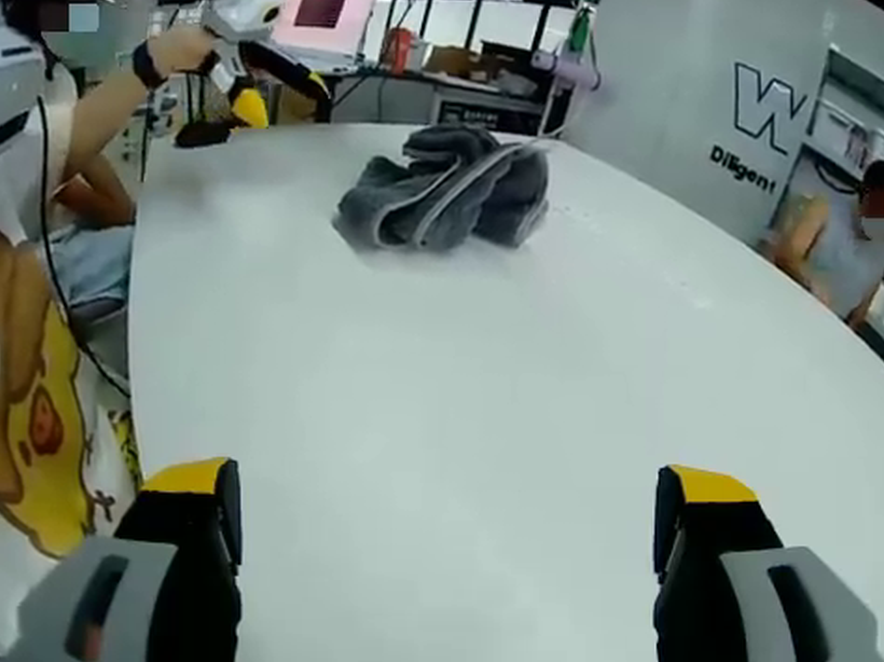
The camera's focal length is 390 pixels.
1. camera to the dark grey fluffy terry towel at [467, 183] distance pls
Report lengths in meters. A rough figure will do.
0.40 meters.
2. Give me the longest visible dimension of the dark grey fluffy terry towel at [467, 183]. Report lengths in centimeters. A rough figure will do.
22 centimeters.
